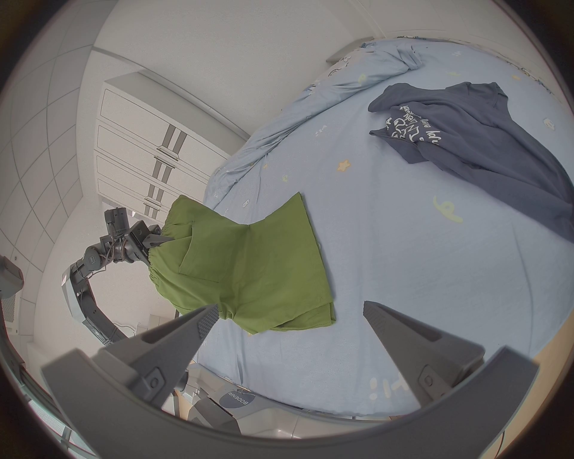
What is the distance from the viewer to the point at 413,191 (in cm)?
19.6

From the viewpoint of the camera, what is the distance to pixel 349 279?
0.735 ft

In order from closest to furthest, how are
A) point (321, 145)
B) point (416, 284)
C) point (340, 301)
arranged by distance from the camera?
point (416, 284), point (340, 301), point (321, 145)

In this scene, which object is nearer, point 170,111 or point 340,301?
point 340,301

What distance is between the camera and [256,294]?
1.059 feet

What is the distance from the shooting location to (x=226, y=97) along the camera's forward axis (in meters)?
1.22

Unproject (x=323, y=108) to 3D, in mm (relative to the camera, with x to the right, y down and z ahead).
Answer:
(140, -465, 489)

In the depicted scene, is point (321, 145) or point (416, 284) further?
point (321, 145)

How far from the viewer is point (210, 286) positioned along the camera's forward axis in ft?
0.91

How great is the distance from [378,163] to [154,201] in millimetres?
2287

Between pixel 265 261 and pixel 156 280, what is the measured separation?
0.777ft

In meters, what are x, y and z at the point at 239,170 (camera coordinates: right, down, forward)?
(-0.278, -0.354, 0.856)

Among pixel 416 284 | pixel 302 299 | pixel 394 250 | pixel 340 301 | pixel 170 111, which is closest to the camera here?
pixel 416 284

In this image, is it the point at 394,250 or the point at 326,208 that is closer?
the point at 394,250

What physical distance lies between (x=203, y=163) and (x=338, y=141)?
138.7cm

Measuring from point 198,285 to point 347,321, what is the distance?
0.26 m

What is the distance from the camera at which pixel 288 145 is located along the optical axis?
1.942 ft

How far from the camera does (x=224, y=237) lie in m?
0.33

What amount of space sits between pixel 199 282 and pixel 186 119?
150.7 centimetres

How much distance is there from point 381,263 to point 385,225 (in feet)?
0.20

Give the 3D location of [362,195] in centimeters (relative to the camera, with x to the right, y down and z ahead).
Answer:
(13.8, -6.4, 26.3)

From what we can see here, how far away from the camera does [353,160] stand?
0.31 m

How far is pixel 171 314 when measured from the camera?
2491mm
